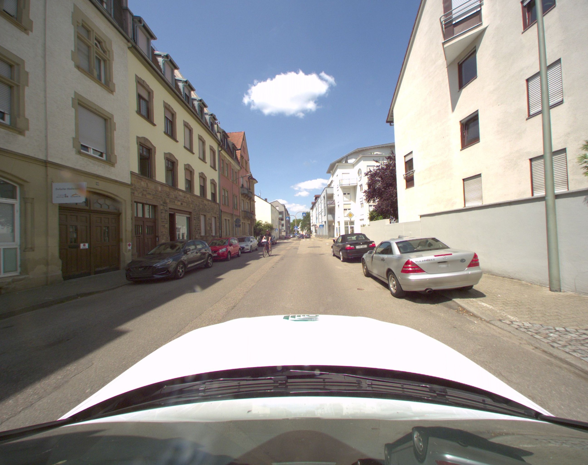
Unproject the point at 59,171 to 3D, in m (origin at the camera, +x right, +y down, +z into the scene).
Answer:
(-8.52, -2.11, 7.86)

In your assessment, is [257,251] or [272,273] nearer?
[272,273]

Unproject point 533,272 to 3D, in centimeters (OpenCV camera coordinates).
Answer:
(542, 94, 507)

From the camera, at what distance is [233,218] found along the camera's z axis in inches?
1063

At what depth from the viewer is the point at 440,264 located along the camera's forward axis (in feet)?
14.5

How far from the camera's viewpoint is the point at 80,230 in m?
8.79

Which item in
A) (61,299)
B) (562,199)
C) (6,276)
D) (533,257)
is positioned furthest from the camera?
(6,276)

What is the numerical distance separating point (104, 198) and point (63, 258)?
3032 millimetres

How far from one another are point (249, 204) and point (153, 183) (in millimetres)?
23344

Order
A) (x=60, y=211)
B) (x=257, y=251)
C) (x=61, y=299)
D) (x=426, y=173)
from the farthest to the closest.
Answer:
(x=257, y=251), (x=426, y=173), (x=60, y=211), (x=61, y=299)

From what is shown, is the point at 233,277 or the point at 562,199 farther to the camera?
the point at 233,277

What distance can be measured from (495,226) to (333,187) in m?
40.6

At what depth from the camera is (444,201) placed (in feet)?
37.2

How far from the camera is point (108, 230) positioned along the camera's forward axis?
10709mm

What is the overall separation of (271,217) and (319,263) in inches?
1942

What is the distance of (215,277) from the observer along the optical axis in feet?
26.6

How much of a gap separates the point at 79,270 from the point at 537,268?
14.6 m

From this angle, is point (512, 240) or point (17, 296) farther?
point (17, 296)

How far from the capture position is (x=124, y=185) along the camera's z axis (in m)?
10.7

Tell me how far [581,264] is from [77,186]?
538 inches

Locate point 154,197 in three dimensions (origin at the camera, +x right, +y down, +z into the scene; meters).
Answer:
(-8.45, -1.95, 12.91)

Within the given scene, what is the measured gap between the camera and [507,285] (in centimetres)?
512

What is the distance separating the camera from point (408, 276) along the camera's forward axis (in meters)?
4.51
